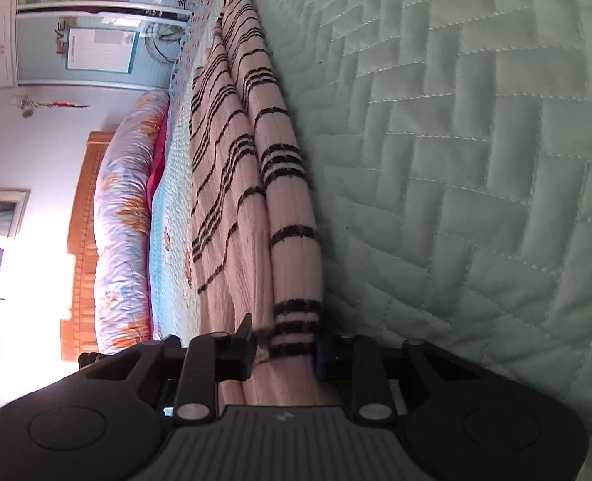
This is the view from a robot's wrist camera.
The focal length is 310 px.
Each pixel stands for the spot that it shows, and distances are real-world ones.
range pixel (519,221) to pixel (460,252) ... 0.023 m
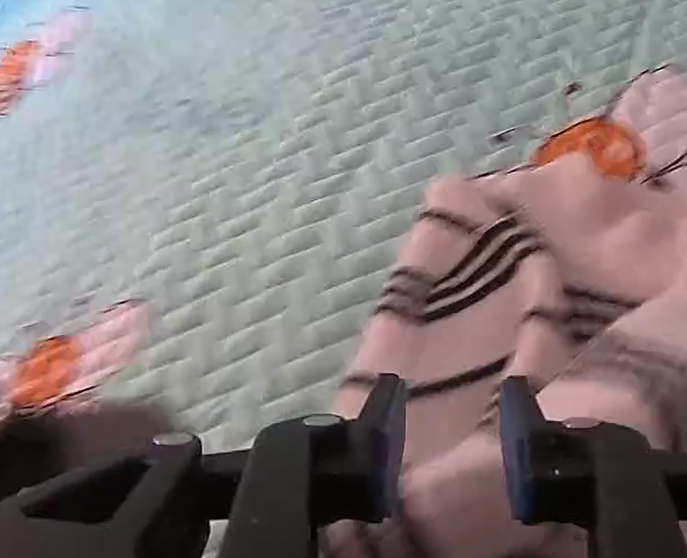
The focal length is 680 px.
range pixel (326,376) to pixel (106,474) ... 0.213 m
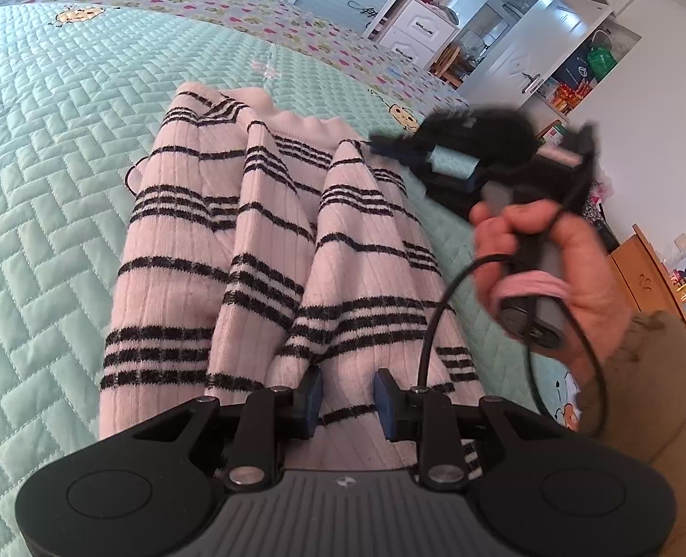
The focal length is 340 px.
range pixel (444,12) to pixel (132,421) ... 2.373 m
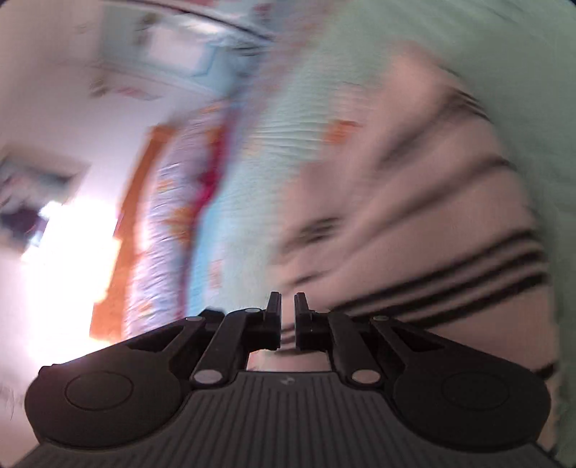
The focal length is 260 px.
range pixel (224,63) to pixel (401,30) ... 2.086 m
